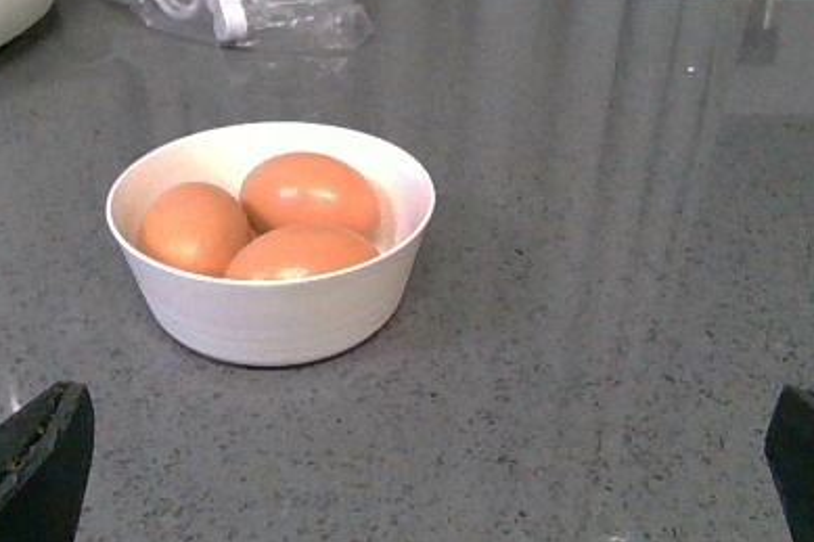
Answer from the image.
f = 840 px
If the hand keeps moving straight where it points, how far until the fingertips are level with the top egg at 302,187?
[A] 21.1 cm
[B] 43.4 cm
A
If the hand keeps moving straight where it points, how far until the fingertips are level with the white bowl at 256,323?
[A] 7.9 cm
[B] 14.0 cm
B
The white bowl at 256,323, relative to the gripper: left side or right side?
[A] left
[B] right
A
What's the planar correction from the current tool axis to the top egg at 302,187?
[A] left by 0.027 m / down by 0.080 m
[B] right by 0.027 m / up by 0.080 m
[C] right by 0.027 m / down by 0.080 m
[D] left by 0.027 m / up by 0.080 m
A
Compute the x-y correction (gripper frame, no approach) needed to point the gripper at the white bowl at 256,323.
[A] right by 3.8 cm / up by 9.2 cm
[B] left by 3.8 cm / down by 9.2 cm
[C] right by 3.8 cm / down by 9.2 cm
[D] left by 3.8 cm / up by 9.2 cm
B
